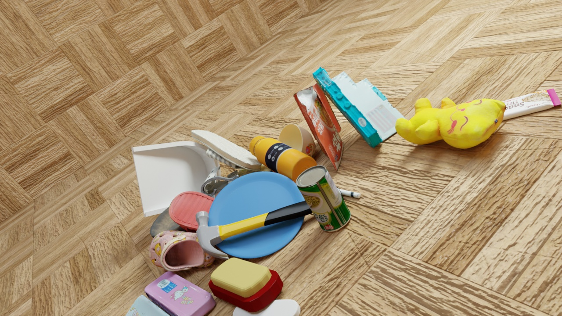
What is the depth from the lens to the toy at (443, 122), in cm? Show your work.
Opposite edges: (395, 121), (501, 123)
Real size across the view ≈ 21.6 cm
Size in pixels = √((501 − 395)² + (123 − 121)²) = 106 px
Focal length ≈ 400 px
Distance = focal length × real size / size in pixels = 400 × 21.6 / 106 = 81.5 cm
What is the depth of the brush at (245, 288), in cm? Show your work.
Opposite edges: (214, 270), (276, 298)
Real size across the view ≈ 12.8 cm
Size in pixels = √((276 − 214)² + (298 − 270)²) = 68 px
Distance = focal length × real size / size in pixels = 400 × 12.8 / 68 = 75.3 cm
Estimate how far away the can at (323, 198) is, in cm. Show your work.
Opposite edges: (307, 169), (342, 228)
Real size across the view ≈ 13.5 cm
Size in pixels = √((342 − 307)² + (228 − 169)²) = 69 px
Distance = focal length × real size / size in pixels = 400 × 13.5 / 69 = 78.3 cm
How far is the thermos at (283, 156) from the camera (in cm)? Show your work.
Opposite edges: (253, 138), (311, 167)
Real size across the view ≈ 16.9 cm
Size in pixels = √((311 − 253)² + (167 − 138)²) = 65 px
Distance = focal length × real size / size in pixels = 400 × 16.9 / 65 = 104.0 cm
